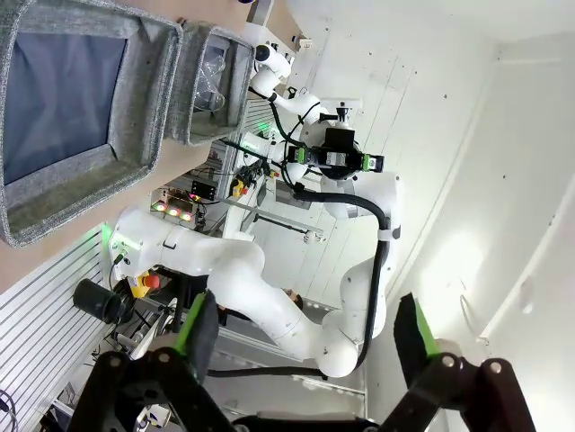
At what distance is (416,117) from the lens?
324.0 centimetres

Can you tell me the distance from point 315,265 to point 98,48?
13.052 feet

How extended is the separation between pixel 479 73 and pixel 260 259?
3.386 m

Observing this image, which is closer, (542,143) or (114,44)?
(114,44)

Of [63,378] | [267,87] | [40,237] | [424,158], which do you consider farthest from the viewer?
[424,158]

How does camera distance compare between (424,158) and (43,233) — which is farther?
(424,158)

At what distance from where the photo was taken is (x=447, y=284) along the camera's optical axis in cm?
284.5

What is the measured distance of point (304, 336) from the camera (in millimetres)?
795

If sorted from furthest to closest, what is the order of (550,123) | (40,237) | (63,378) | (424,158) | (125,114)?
(424,158), (550,123), (63,378), (125,114), (40,237)

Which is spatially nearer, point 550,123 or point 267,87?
point 267,87

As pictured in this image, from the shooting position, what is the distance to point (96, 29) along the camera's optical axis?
28.9 centimetres

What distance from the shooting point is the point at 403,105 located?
3219 mm

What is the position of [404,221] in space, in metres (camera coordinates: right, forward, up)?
(1.339, 3.730, -0.020)

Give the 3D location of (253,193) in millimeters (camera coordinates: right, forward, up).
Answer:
(-288, 2448, 197)

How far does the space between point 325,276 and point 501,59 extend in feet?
11.130

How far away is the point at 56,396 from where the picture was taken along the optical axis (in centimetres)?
59.7

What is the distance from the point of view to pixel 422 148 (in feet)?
11.029

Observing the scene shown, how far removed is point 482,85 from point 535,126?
120.4 cm

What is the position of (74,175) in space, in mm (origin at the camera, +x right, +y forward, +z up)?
(-286, 360, 59)

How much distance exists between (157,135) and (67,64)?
180 mm

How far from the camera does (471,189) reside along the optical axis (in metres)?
2.932

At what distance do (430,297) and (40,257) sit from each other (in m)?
3.358

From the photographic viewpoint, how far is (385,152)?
136.21 inches
